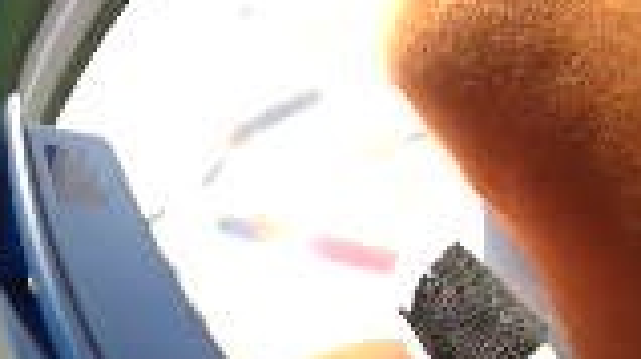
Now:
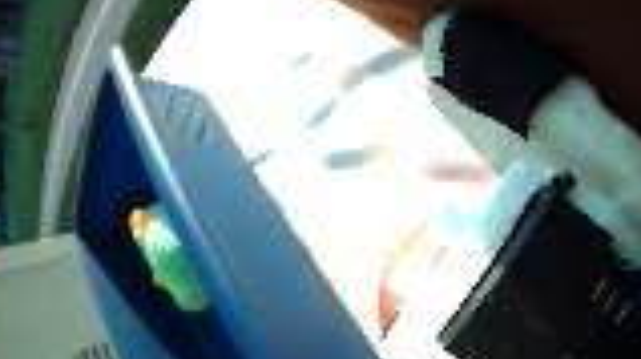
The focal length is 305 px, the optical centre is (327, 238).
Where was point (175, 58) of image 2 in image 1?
[91, 96]
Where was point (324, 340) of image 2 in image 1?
out of view
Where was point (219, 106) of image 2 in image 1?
[122, 157]
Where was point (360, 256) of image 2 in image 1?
[257, 332]
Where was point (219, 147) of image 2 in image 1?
[113, 207]
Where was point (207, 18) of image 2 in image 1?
[120, 56]
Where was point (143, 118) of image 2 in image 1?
[25, 185]
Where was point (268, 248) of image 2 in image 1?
[153, 327]
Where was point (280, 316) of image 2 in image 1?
out of view
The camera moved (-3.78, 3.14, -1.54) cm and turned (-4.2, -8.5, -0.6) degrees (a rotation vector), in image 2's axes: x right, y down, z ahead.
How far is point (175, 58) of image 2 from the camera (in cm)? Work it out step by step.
Match in image 1: (91, 96)
Lens distortion: too large to triangulate
Estimated depth: about 29.2 cm
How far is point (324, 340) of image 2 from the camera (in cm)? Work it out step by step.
Match in image 1: out of view, so can't triangulate
Estimated depth: about 16.7 cm
